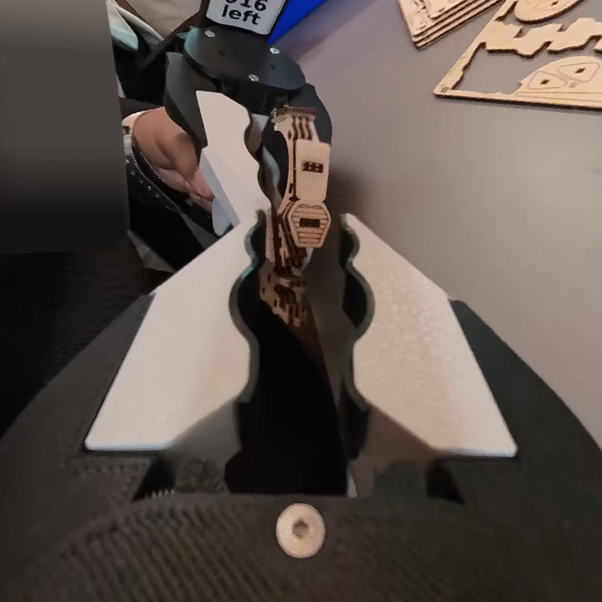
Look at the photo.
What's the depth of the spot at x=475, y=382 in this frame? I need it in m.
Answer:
Looks like 0.076 metres.
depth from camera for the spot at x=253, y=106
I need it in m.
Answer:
Approximately 0.220 metres.
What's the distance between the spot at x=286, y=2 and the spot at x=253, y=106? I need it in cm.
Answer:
The distance is about 6.2 centimetres.
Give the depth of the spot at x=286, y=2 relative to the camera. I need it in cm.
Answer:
It's about 21.0 centimetres away.
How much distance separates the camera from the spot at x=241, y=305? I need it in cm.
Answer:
9.7 centimetres or so.
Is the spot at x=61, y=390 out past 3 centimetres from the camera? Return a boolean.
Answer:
true
